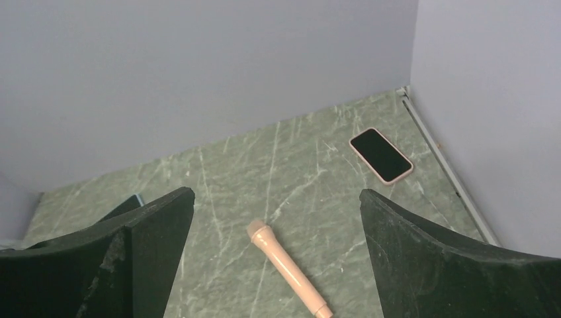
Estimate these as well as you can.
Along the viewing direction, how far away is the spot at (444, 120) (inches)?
24.4in
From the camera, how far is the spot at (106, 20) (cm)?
54.7cm
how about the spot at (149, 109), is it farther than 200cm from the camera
No
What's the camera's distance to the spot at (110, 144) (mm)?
793mm
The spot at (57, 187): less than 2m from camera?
Yes
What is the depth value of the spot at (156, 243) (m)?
0.109m
